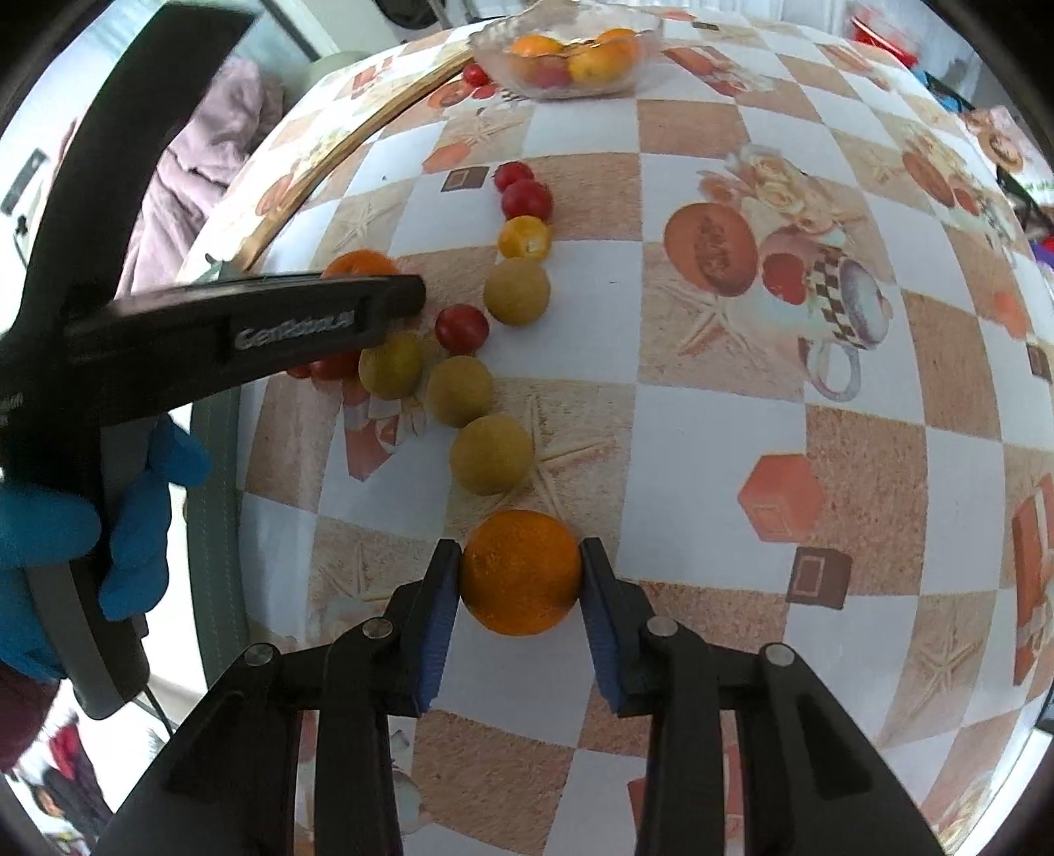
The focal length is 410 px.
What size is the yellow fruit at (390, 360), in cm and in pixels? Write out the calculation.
True size: about 2.6 cm
Endpoints: (390, 332), (390, 399)
Size in the image = 399 - 332 = 67 px
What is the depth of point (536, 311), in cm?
14.1
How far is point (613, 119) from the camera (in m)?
0.169
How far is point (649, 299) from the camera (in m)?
0.142
